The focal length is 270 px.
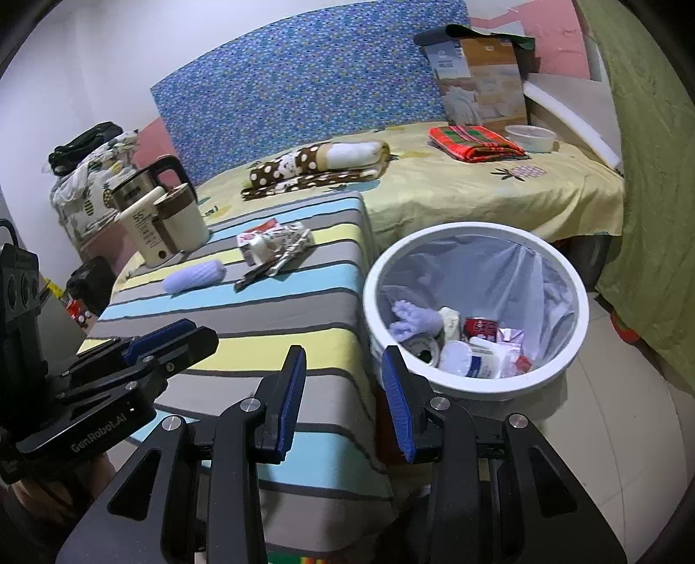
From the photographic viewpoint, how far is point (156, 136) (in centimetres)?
119.9

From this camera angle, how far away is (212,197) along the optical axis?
3.704ft

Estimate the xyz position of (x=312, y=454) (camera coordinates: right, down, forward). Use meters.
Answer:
(-0.020, 0.121, 0.168)

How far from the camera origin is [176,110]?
1154 millimetres

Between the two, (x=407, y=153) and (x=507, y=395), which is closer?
(x=507, y=395)

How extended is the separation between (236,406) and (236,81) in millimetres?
1675

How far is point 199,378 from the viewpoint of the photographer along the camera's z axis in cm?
24.7

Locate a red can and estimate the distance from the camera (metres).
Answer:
[480, 327], 0.308 metres

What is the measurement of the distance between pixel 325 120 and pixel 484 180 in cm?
105.6

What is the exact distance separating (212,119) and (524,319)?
5.697 feet

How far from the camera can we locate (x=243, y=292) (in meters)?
0.34

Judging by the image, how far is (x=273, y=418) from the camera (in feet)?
0.24

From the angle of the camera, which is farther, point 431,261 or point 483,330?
point 431,261

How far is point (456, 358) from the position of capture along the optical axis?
259mm

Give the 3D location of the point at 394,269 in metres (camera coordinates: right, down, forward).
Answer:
(0.065, -0.023, 0.317)

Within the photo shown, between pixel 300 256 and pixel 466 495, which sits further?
pixel 300 256

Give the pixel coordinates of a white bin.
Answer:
[564, 364]

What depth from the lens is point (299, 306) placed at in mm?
294

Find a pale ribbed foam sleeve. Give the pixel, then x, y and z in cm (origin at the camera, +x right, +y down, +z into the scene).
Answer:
(193, 275), at (-22.9, -2.0, 37.5)

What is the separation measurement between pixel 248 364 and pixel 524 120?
1.44 m

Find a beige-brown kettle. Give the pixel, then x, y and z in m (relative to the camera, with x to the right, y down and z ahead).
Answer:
[165,221], at (-0.350, -0.135, 0.442)
